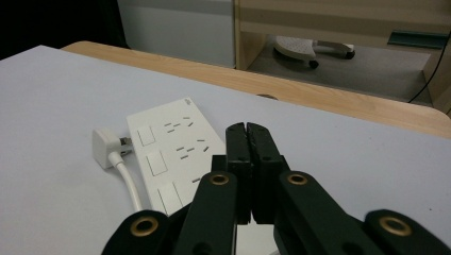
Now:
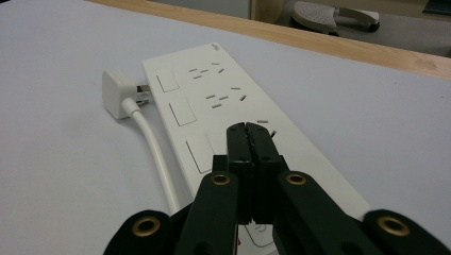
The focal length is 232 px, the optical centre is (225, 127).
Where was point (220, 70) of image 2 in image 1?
[190, 124]
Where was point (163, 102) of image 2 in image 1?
[141, 155]
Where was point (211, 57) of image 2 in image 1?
[183, 112]
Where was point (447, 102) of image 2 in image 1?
[374, 142]
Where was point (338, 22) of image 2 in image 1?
[318, 51]
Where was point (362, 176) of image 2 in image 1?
hidden
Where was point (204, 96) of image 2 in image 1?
[175, 148]
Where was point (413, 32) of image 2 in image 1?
[385, 58]
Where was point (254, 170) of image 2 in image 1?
on the gripper
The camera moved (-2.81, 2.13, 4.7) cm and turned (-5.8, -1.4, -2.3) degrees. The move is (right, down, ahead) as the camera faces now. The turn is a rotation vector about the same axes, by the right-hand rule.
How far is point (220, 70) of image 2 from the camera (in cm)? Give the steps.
Same point in image 1: (190, 124)
Lens distortion: small
With the camera's turn undone = (190, 124) rotated by (5.8, 1.4, 2.3) degrees = (196, 99)
Disparity in y = 99 − 70 = 29 px
Pixels from centre = 99 − 127 = -28 px
Depth = (focal length × move down − pixels from centre × move ahead) / disparity = (232 × 2.13 − (-28) × 4.7) / 29 = (494.16 − (-131.6)) / 29 = 625.76 / 29 = 21.6 cm
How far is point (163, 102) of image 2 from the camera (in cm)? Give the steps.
Same point in image 1: (141, 155)
Lens distortion: small
With the camera's turn undone = (141, 155) rotated by (5.8, 1.4, 2.3) degrees = (147, 128)
Disparity in y = 128 − 102 = 26 px
Pixels from centre = 128 − 127 = 1 px
Depth = (focal length × move down − pixels from centre × move ahead) / disparity = (232 × 2.13 − 1 × 4.7) / 26 = (494.16 − 4.7) / 26 = 489.46 / 26 = 18.8 cm
